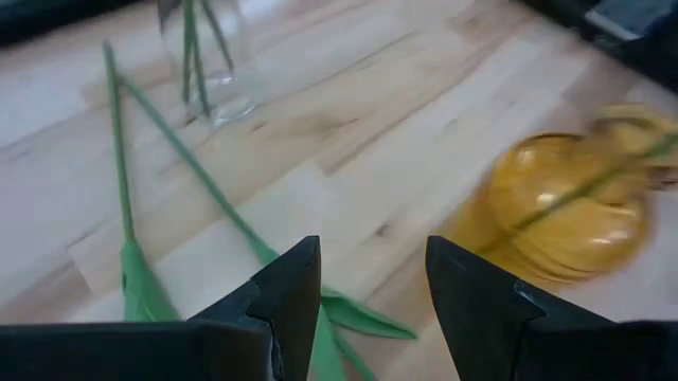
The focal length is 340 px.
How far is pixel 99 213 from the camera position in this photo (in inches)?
8.15

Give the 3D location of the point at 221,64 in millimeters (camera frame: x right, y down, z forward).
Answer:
(-99, -107, 282)

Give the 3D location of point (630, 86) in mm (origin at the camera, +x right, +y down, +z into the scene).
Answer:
(280, -104, 329)

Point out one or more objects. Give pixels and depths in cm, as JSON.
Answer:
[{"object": "stem", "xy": [196, 168], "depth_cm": 22.9}]

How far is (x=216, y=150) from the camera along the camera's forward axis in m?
0.239

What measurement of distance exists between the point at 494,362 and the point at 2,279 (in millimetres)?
243

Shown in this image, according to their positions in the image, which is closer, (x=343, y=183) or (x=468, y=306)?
(x=468, y=306)

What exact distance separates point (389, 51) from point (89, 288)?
0.945 ft

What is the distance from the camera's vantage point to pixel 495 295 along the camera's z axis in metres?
0.067

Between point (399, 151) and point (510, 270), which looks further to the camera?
point (399, 151)

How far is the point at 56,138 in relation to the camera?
0.230 m

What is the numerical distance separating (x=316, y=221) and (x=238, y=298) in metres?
0.155

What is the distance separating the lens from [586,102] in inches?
12.22

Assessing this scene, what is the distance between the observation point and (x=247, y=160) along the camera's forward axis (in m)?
0.238

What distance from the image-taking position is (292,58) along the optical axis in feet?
0.966

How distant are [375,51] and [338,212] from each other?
17.0cm

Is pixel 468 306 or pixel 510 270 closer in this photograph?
pixel 468 306

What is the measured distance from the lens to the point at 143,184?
8.67 inches
